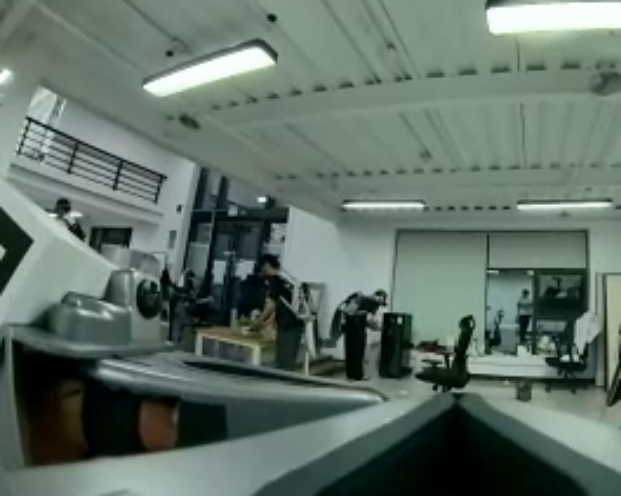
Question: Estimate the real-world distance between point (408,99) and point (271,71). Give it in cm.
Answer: about 111 centimeters

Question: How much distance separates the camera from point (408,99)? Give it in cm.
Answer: about 244 centimeters

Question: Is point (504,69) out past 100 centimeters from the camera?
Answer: yep

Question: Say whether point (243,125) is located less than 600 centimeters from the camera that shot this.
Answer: yep

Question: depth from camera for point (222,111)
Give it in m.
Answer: about 3.57 meters

